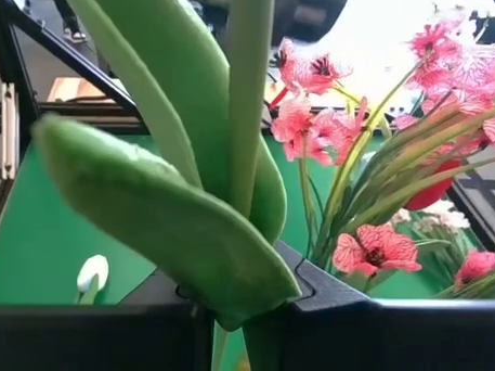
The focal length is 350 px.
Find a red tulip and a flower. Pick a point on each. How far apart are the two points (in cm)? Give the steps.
Red tulip: pixel (432, 195), depth ≈ 18.8 cm
Flower: pixel (385, 250), depth ≈ 14.4 cm
Difference in the image plane ≈ 5.3 cm
Depth difference = 18.8 - 14.4 = 4.4 cm
Total distance = √(difference in the image plane² + depth difference²) = √(5.3² + 4.4²) = 6.9 cm
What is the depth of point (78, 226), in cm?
50.8
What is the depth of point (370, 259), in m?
0.144
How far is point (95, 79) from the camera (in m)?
0.574
